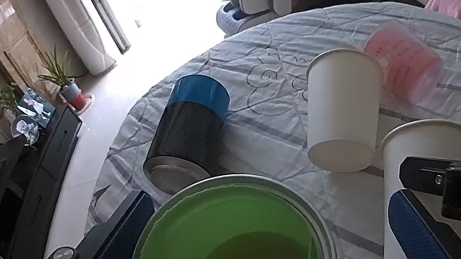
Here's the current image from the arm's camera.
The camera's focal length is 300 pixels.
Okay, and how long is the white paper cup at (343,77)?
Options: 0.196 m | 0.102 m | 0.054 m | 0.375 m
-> 0.102 m
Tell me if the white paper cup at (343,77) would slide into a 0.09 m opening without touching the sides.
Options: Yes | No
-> Yes
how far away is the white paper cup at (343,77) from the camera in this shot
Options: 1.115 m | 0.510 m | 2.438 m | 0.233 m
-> 0.233 m
